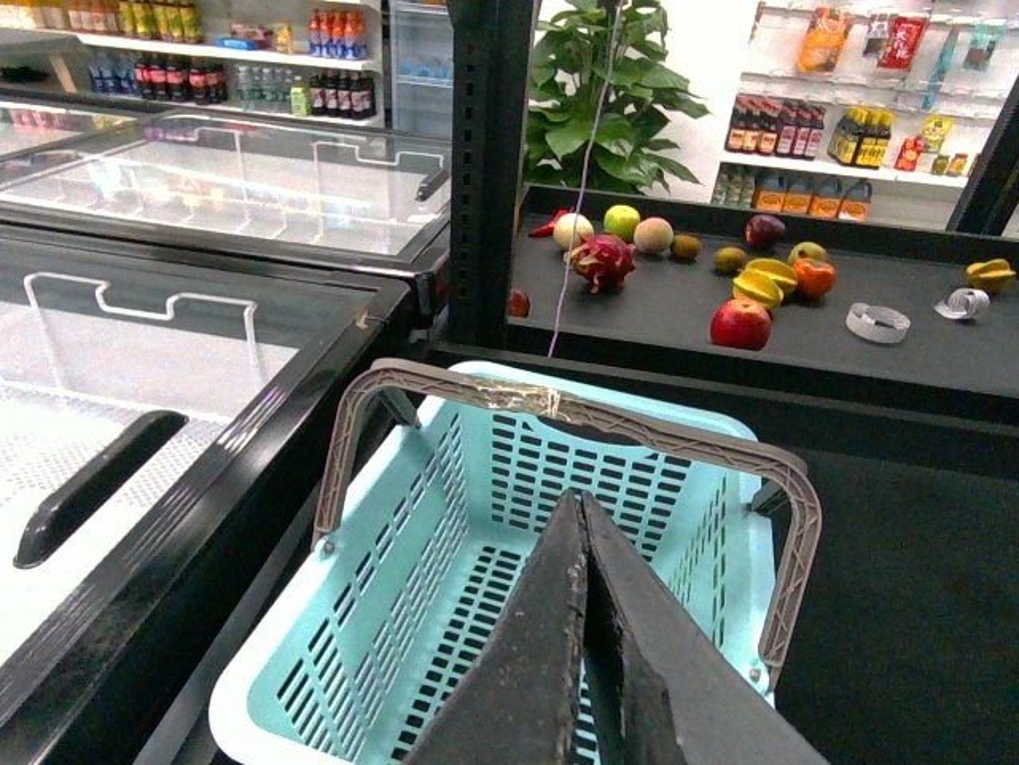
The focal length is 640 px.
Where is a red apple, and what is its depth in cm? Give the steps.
Pixel: (741, 325)
Opposite edges: (713, 319), (769, 327)
Apparent span = sqrt((769 - 713)**2 + (327 - 319)**2) = 57 px
True span ~ 9.2 cm
Distance from the camera = focal length * true span / apparent span = 640 * 9.2 / 57 = 103.3 cm
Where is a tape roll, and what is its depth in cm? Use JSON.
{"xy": [879, 325], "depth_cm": 116.8}
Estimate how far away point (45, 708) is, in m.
0.347
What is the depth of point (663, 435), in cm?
35.0
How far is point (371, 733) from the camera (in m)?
0.498
